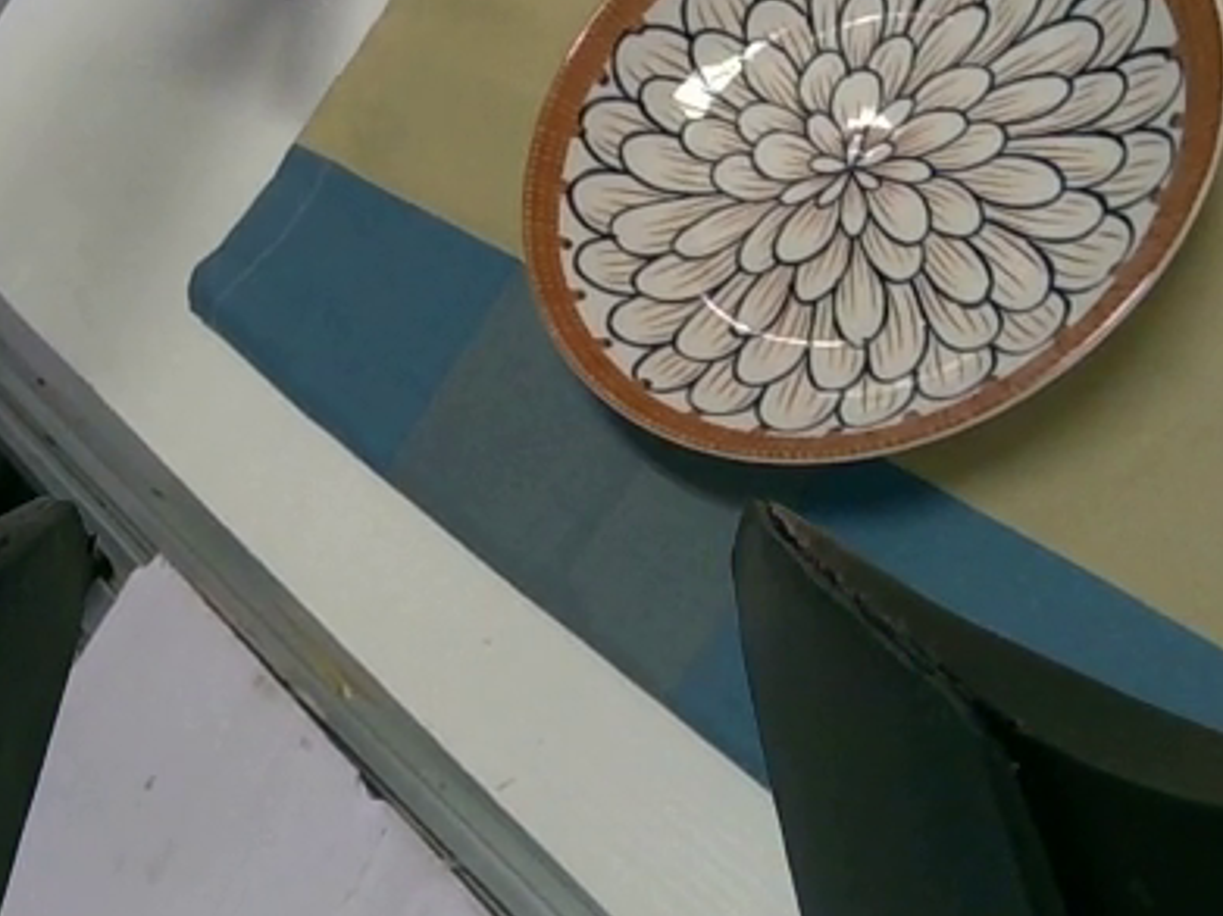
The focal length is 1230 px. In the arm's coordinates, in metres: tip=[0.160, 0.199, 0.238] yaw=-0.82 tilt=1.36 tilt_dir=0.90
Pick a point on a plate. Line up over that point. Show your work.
Plate: pixel (874, 154)
Where the gripper would land: (923, 756)
Error right in the picture ≈ 0.014 m, ignoring height (the point only appears left of the landing spot because of the viewpoint)
Error up in the picture ≈ 0.177 m
Picture right, in the arm's axes = (cos(yaw), sin(yaw)) = (cos(-0.82), sin(-0.82)) = (0.682, -0.731)
Picture up, in the arm's axes = (-sin(yaw), cos(yaw)) = (0.731, 0.682)
Move = error right · picture right + error up · picture up = 0.014 · (0.682, -0.731) + 0.177 · (0.731, 0.682) = (0.139, 0.110) m
New position = tip + move = (0.160, 0.199) + (0.139, 0.110) = (0.299, 0.309) m
Length of the move = √(0.139² + 0.110²) = 0.177 m
Already lined up (within 0.02 m)? 0.177 ≥ 0.02, so no
